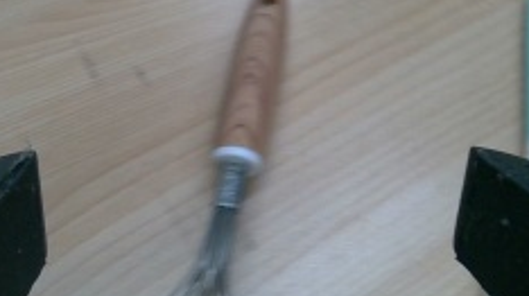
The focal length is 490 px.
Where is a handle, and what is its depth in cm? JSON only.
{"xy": [243, 125], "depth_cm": 19.8}
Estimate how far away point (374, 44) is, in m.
0.250
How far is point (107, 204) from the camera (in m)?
0.203
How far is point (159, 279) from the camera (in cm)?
18.6
